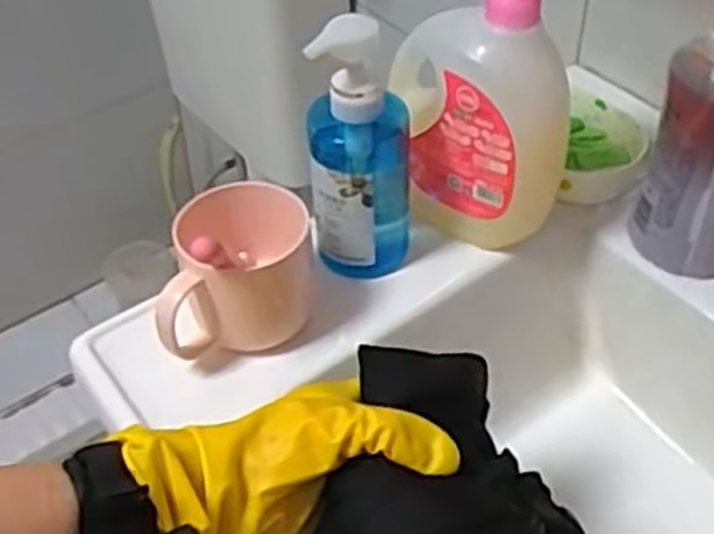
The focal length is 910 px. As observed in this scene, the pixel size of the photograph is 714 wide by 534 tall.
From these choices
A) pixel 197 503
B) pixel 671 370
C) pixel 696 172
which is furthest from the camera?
pixel 671 370

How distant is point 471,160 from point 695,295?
0.198m

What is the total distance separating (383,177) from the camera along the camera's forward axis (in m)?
0.642

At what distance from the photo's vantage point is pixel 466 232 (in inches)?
27.17

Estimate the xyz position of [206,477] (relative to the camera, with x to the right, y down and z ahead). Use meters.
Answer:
(-0.074, 0.104, 0.464)

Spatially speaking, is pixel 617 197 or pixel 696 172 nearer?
pixel 696 172

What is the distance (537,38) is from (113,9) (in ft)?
3.893

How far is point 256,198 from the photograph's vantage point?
61.8cm

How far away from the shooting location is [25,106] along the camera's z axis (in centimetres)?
173.3

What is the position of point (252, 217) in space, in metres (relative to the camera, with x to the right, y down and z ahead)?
(-0.070, -0.034, 0.622)

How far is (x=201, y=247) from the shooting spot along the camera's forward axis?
532mm

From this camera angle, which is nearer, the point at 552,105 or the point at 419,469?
the point at 419,469

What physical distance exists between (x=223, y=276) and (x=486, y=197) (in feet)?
0.671

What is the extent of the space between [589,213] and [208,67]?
2.491ft

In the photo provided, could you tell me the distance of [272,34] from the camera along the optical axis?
115.7 centimetres

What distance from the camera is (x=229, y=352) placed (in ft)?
2.029

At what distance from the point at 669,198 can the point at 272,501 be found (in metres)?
0.363

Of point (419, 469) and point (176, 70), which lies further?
point (176, 70)

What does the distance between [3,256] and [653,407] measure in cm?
148.5

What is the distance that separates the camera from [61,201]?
182.7cm

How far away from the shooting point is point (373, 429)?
47.7cm

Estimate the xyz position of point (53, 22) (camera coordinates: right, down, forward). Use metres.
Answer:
(-0.541, -0.440, 1.635)

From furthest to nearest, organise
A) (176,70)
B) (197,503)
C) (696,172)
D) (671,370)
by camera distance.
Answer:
(176,70) > (671,370) > (696,172) > (197,503)
